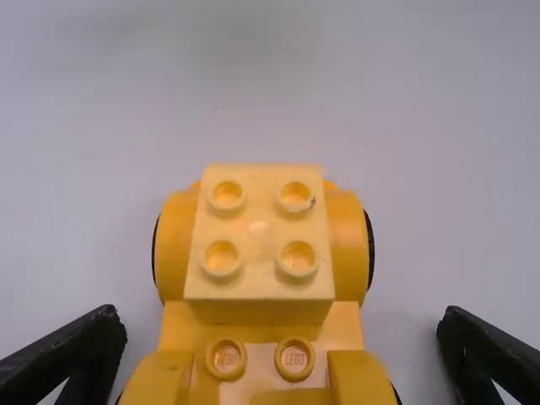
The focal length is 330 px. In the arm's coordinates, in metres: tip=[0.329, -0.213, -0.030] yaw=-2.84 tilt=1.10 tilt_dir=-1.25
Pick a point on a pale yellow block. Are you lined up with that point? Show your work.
Pale yellow block: pixel (250, 215)
Where the gripper would land if it went straight down: (278, 325)
Offset right in the image ~ -0.004 m
Offset up in the image ~ 0.016 m
Image right, in the arm's axes = (cos(yaw), sin(yaw)) = (cos(-2.84), sin(-2.84)) = (-0.955, -0.297)
Image up, in the arm's axes = (-sin(yaw), cos(yaw)) = (0.297, -0.955)
Move = offset right * image right + offset up * image up = -0.004 * (-0.955, -0.297) + 0.016 * (0.297, -0.955) = (0.009, -0.014) m
New position = tip + move = (0.329, -0.213) + (0.009, -0.014) = (0.338, -0.227) m
Length of the move = sqrt(0.009**2 + (-0.014)**2) = 0.017 m
Lined up (within 0.02 m)? 0.017 < 0.02, so yes
